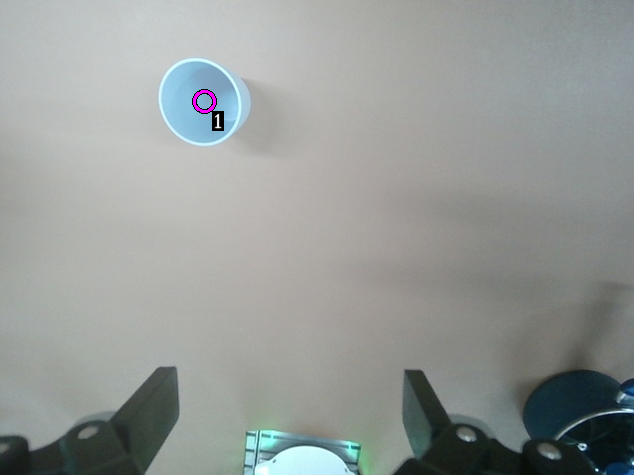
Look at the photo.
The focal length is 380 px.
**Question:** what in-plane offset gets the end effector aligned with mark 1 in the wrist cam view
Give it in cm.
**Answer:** 12.0 cm to the left, 18.6 cm up

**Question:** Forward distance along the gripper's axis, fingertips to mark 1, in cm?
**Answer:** 30.5 cm

